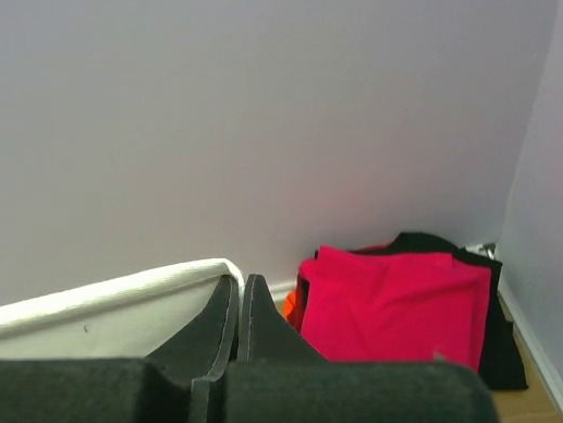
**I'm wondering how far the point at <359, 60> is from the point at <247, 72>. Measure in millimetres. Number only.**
126

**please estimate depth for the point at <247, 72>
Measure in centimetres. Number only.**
48

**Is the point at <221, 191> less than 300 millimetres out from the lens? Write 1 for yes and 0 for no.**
0

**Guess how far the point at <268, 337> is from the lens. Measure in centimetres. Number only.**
9

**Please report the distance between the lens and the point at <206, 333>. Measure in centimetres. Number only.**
9

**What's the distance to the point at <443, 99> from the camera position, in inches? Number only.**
21

